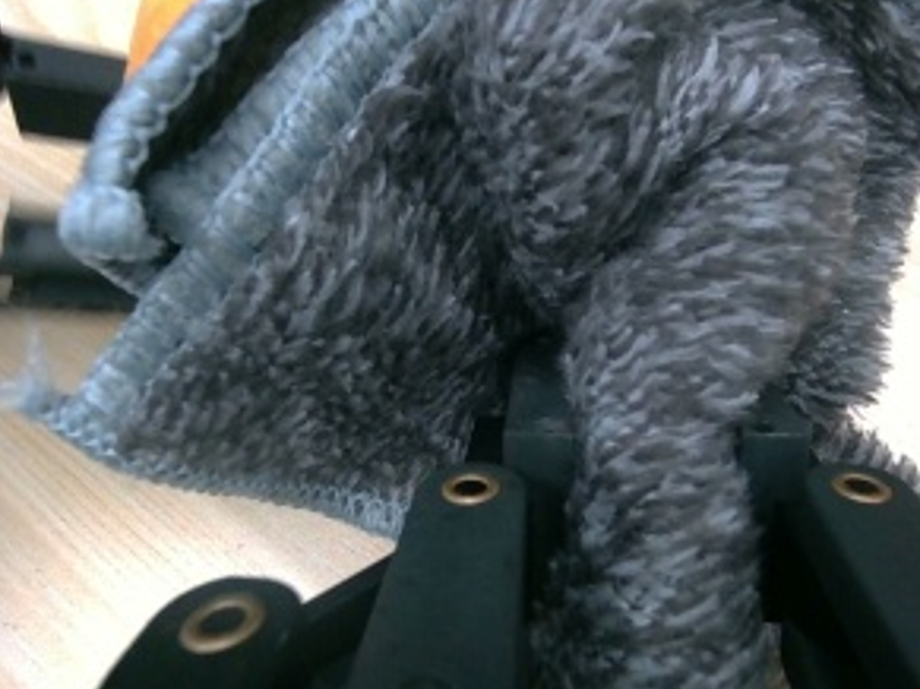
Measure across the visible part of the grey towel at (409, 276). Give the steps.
Physical size: about 11.4 cm
Endpoints: (65, 218), (882, 357)
Apparent size = sqrt((882 - 65)^2 + (357 - 218)^2) = 829 px
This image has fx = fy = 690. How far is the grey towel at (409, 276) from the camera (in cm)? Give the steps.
Distance = focal length * physical size / apparent size = 690 * 11.4 / 829 = 9.5 cm
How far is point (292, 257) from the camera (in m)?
0.099
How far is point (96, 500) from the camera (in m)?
0.184
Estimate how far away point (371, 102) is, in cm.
7.8
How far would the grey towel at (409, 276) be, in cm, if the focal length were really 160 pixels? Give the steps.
Distance = focal length * physical size / apparent size = 160 * 11.4 / 829 = 2.2 cm
